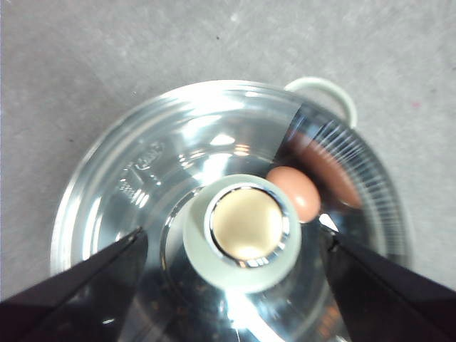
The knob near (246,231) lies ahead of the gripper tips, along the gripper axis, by 36 millimetres.
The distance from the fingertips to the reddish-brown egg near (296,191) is 167 millimetres.
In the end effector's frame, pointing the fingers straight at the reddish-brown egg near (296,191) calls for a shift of 56 millimetres to the right and 47 millimetres down.
